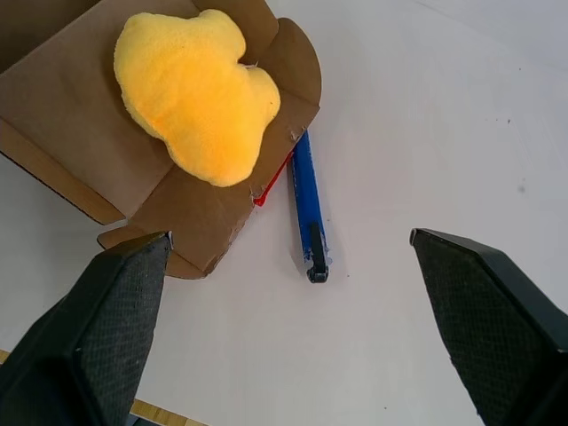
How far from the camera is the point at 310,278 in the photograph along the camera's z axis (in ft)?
0.68

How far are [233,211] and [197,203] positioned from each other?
0.02 meters

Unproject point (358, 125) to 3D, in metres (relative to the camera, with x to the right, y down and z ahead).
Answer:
(0.060, -0.066, 0.265)

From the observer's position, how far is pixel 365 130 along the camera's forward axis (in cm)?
26.5

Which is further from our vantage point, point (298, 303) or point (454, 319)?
point (298, 303)

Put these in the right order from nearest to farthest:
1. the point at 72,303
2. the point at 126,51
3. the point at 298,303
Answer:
the point at 72,303 < the point at 126,51 < the point at 298,303

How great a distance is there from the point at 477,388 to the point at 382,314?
0.15m

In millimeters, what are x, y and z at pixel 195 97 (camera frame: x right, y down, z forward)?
(-39, -55, 166)

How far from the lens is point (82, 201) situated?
15.6 cm

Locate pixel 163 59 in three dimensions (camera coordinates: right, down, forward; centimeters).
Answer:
(-5.2, -7.1, 15.9)

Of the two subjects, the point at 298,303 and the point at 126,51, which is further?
the point at 298,303

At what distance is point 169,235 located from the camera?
110mm

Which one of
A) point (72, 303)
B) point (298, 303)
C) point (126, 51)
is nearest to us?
point (72, 303)

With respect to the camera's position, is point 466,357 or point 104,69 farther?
point 104,69

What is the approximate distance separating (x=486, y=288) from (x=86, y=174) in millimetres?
175

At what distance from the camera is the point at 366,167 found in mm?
254

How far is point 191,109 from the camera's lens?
16.6 centimetres

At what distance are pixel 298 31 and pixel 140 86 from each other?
0.12 metres

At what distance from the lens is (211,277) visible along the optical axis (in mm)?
206

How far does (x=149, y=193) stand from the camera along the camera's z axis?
0.20m

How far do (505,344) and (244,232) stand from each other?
168 mm

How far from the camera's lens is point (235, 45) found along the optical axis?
0.627ft

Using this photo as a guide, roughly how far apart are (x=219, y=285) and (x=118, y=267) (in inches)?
5.37
